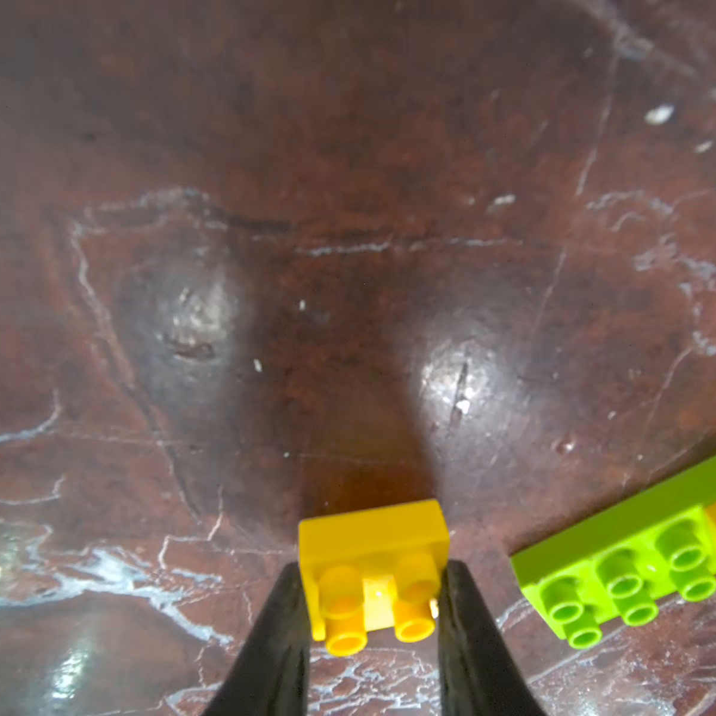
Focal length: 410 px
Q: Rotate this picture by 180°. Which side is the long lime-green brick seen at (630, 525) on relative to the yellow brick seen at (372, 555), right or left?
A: Left.
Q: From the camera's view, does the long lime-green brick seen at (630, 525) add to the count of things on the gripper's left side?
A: No.
